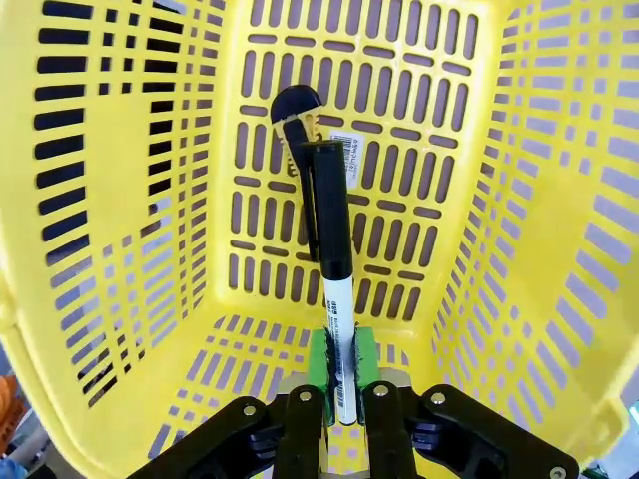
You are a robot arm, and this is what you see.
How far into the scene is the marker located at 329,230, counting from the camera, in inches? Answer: Approximately 4.8 in.
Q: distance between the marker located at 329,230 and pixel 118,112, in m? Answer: Close to 0.122 m.
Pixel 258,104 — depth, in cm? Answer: 24.6 cm.
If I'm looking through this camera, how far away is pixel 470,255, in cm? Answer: I'd estimate 23.6 cm.
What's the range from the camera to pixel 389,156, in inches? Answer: Depth: 9.8 in.
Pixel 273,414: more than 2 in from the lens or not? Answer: Yes
